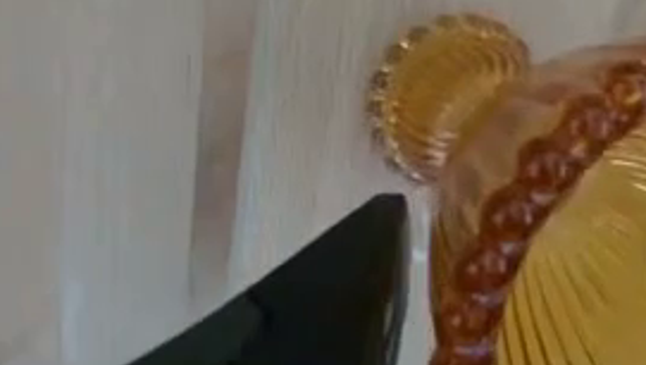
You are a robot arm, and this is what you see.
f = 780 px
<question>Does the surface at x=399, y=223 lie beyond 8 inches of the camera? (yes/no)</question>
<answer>no</answer>
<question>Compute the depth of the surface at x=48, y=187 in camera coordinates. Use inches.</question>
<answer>12.0 inches</answer>
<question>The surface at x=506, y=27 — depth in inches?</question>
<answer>6.3 inches</answer>
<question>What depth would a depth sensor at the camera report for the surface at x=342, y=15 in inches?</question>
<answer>6.0 inches</answer>
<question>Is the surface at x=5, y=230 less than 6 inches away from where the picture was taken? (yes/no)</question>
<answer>no</answer>
